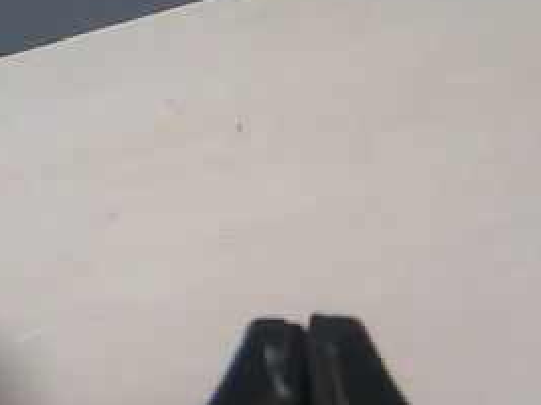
**Question:** Is the surface at column 183, row 209 set back farther from the camera than the surface at column 13, row 45?
**Answer:** nope

**Question:** Depth to the surface at column 45, row 254, please. Measure in inches. Tell me briefly.
**Answer:** Close to 18.1 inches.

**Question:** What's the z-distance of the surface at column 349, row 167 from the camera in inches? Tell me briefly.
**Answer:** Maybe 17.4 inches.

